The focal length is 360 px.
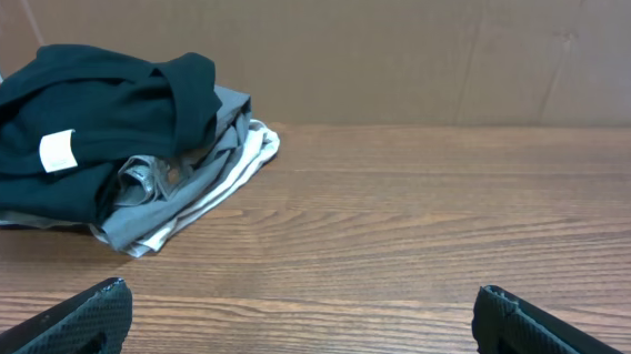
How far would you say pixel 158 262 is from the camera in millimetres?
333

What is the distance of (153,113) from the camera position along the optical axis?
0.326m

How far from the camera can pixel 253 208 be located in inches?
16.04

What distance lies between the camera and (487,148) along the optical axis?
549mm

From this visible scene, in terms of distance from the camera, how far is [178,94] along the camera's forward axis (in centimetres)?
33.2

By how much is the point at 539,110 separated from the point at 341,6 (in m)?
0.376

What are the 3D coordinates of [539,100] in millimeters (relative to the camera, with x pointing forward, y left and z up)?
(602, -370, 127)

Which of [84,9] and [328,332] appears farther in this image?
[84,9]

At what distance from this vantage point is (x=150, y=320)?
10.99 inches

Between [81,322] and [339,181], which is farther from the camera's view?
[339,181]

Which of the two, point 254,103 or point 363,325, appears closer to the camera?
point 363,325

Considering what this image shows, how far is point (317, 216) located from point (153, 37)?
383 mm

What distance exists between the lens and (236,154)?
1.436 ft

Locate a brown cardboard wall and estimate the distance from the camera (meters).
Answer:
(392, 38), 0.540 meters

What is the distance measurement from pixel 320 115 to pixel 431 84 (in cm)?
18.6

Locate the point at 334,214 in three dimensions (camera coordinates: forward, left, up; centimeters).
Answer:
(40.1, -2.1, -4.2)

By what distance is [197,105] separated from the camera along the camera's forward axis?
34.0 centimetres

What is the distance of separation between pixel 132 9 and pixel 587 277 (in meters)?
0.640
